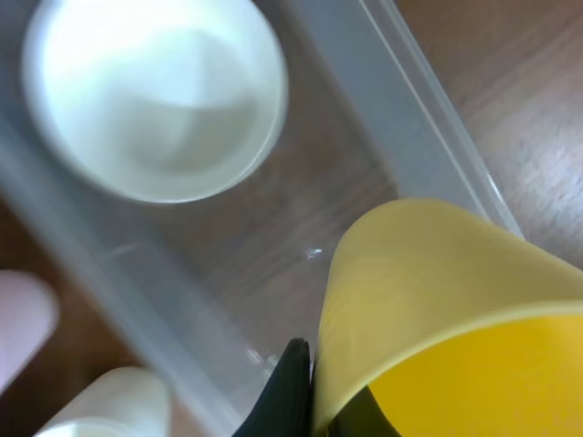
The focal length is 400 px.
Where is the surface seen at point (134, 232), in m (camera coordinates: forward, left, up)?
(0.279, 0.107, -0.010)

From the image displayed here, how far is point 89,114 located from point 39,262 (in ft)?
0.417

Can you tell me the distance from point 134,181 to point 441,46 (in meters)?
0.233

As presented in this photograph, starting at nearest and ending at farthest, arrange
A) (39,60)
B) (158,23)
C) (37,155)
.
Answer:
(39,60), (158,23), (37,155)

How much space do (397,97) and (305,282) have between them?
152mm

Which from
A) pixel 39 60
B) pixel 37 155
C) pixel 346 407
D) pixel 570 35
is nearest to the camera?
pixel 346 407

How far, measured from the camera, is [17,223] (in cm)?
27.2

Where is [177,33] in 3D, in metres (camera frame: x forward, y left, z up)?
(0.229, 0.064, 0.105)

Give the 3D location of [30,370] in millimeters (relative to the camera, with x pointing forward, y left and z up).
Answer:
(282, 178, -105)

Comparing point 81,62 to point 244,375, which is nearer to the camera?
point 81,62

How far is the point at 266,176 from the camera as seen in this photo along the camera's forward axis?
0.283 m

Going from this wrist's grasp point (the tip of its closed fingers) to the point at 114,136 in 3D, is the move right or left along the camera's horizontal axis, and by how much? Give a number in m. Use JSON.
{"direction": "left", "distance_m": 0.099}

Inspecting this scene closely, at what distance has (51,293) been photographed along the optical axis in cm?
27.8

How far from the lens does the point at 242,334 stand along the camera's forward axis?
292 millimetres

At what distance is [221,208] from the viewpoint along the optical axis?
28.2 centimetres

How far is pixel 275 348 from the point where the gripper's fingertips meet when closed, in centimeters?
21.1

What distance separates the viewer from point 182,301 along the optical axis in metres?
0.286

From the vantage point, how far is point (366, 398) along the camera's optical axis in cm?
6.4

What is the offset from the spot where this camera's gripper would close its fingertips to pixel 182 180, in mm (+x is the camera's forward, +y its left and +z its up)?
(133, 67, 56)

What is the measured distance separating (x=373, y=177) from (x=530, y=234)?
0.463ft

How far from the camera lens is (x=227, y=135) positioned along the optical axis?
245 millimetres

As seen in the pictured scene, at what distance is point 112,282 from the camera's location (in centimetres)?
28.1

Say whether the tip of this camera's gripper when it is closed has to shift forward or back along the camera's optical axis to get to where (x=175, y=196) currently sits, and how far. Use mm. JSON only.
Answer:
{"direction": "forward", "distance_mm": 119}

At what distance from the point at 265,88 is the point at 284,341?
0.181 meters

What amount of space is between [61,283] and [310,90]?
216mm

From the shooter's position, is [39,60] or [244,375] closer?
[39,60]

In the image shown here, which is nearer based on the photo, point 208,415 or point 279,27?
point 279,27
